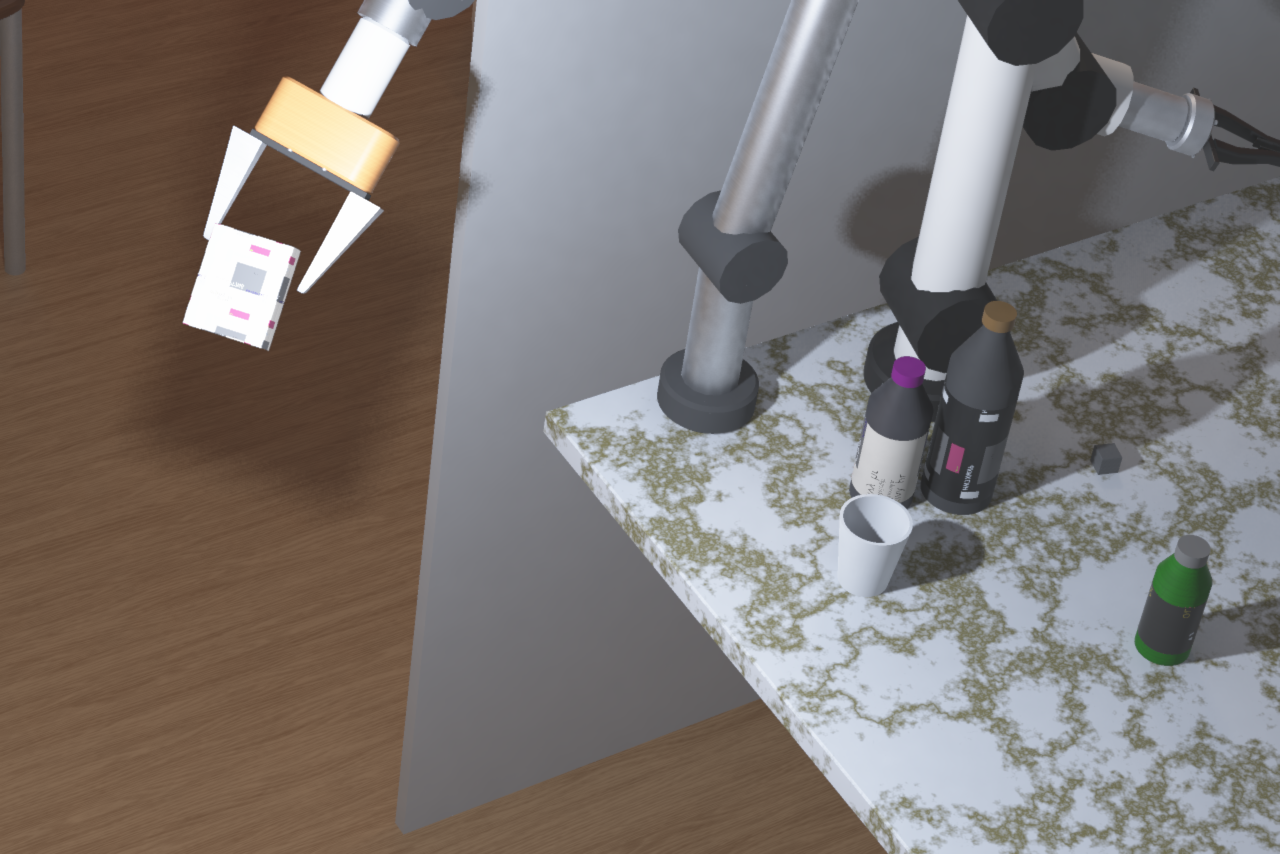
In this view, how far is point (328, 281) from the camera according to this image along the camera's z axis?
4.429m

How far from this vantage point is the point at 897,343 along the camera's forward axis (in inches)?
124.28

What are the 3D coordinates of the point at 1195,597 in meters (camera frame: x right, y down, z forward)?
(0.497, 0.153, 2.881)

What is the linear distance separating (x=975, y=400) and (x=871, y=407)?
0.097 metres

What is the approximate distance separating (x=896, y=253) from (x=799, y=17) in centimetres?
36.4

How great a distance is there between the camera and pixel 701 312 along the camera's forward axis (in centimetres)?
303.3

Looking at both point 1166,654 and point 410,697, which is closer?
point 1166,654

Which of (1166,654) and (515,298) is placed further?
(515,298)

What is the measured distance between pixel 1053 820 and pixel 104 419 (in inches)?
69.96

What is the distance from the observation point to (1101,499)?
121.92 inches

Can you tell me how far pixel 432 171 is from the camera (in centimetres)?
463.8

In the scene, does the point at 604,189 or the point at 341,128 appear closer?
the point at 341,128

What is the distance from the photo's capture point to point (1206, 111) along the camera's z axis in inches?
121.32

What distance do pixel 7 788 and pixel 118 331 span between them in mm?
815

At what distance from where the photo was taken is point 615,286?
3.293 m

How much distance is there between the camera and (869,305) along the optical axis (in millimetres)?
3547

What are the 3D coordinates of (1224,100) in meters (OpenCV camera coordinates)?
(0.665, -0.371, 3.663)
